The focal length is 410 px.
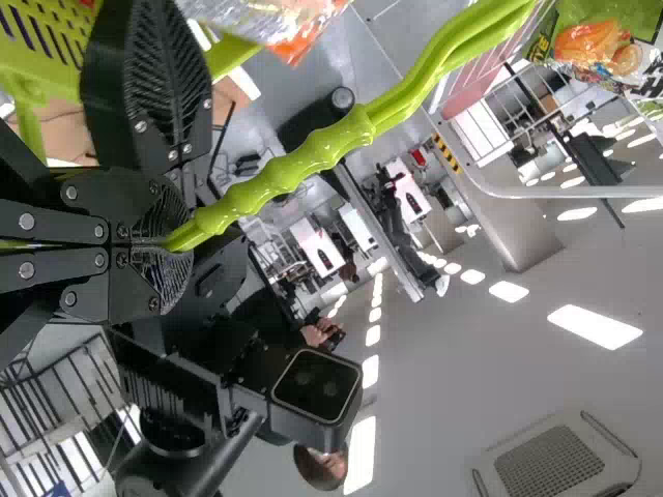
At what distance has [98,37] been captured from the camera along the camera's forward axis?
15.2cm

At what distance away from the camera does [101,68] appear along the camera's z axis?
5.97 inches

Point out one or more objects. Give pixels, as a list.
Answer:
- handle (301,155)
